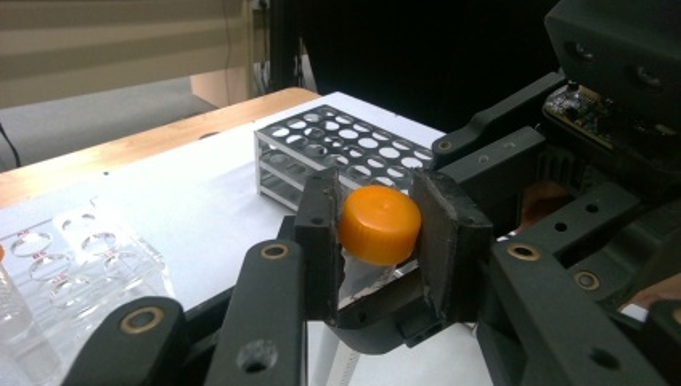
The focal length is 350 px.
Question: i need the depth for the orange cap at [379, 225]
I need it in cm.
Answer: 8.9 cm

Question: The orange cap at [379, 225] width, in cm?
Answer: 2.0 cm

